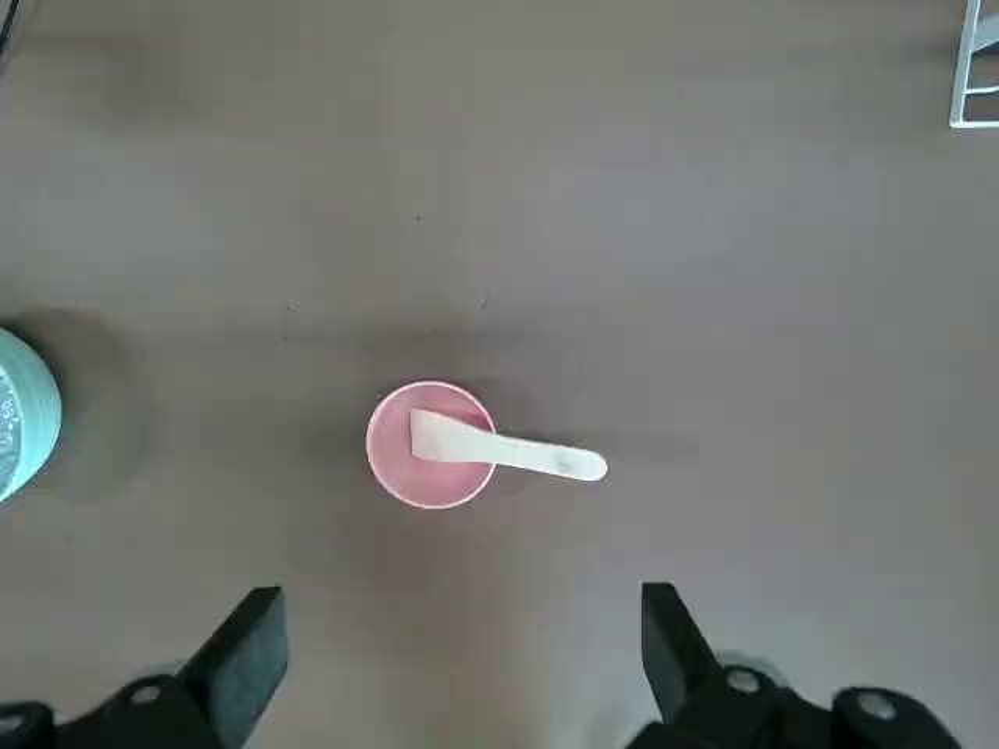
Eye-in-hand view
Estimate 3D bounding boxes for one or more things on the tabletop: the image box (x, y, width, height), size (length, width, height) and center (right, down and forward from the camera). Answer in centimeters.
1. pink bowl: [365, 381, 130, 128]; [11.3, 11.1, 5.1]; [-6.2, 6.3, 57.6] cm

